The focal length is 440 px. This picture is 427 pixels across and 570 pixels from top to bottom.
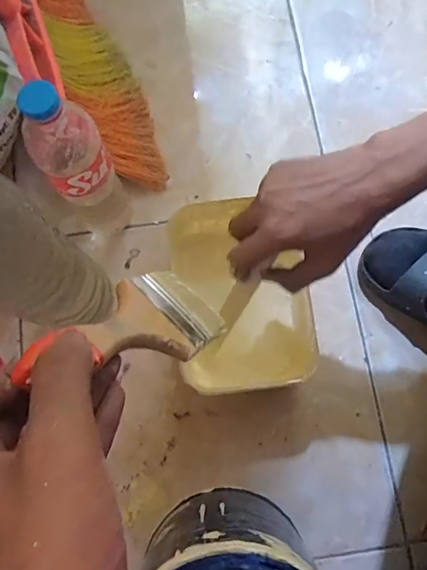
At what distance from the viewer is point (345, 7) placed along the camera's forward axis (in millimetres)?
625

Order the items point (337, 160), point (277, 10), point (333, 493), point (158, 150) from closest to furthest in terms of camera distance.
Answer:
point (337, 160) → point (333, 493) → point (158, 150) → point (277, 10)

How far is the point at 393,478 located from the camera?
48.3 cm

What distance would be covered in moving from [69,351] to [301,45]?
603 millimetres

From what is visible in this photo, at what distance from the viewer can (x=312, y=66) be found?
1.989ft

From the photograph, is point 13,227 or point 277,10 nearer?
point 13,227

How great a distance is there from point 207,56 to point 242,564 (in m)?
0.60

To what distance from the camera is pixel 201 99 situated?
0.59 metres

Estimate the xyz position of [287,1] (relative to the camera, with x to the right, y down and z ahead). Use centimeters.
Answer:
(10.6, -40.8, 63.2)

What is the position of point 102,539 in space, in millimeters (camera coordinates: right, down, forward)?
(-34, 78, 134)

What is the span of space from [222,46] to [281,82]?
100 mm

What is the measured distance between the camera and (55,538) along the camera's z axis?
12.6 cm

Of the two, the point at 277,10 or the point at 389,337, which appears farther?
the point at 277,10

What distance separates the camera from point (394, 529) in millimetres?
473

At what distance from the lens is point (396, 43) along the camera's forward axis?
61.1 centimetres

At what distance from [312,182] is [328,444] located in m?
0.30

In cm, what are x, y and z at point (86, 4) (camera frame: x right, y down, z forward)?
(-17.8, -39.4, 61.6)

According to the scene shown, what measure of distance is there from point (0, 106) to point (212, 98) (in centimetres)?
27.7

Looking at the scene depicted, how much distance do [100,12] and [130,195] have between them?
0.29 metres

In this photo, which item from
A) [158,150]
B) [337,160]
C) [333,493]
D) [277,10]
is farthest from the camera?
[277,10]

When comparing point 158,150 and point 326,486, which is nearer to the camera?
point 326,486

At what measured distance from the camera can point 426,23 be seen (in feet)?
2.00

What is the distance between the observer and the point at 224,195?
0.56 metres
